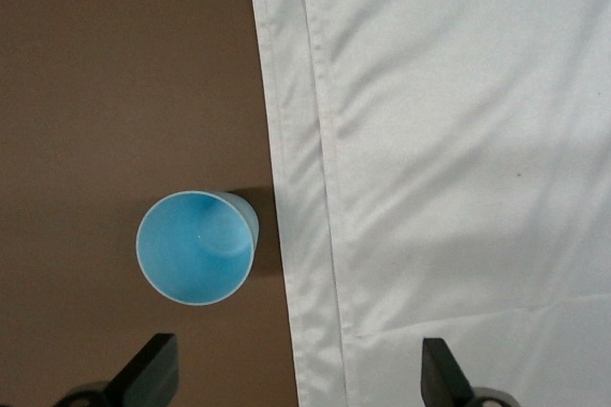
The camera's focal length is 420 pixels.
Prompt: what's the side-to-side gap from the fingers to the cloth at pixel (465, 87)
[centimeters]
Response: 12.2 centimetres right

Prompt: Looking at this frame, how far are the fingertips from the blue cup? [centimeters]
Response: 21.3 centimetres

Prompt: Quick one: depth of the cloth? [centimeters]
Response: 33.5 centimetres

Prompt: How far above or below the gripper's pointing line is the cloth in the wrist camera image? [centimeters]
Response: 13.7 centimetres up

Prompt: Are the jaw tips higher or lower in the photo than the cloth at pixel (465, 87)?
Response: lower

